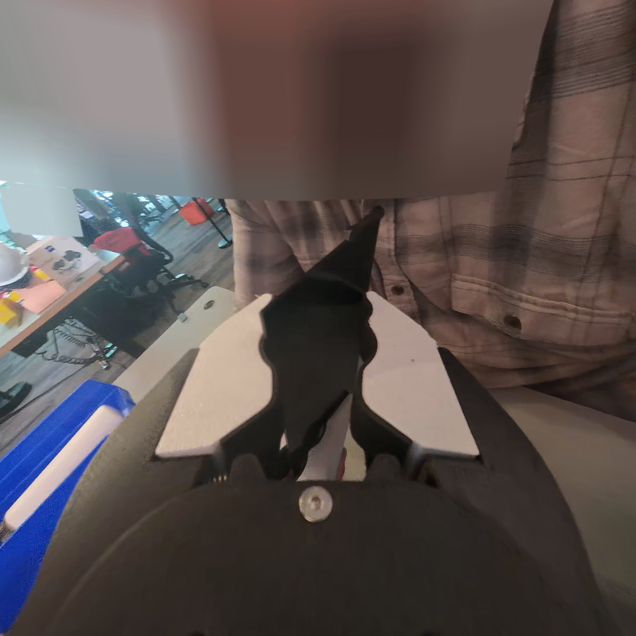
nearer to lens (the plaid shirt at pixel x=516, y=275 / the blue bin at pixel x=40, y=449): the plaid shirt
